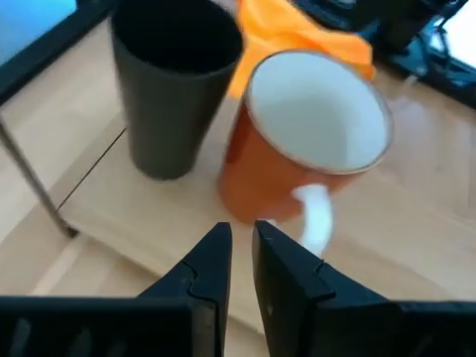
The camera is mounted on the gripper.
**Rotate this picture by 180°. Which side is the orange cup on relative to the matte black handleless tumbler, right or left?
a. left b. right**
a.

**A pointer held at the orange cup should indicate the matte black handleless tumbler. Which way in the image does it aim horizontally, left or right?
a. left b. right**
a.

